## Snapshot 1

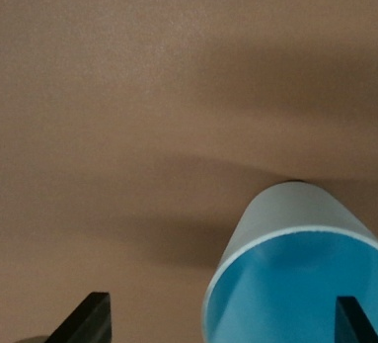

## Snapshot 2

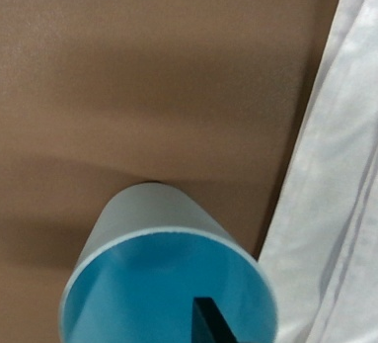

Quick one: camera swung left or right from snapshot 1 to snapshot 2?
right
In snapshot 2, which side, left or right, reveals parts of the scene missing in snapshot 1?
right
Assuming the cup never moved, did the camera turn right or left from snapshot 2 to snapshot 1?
left
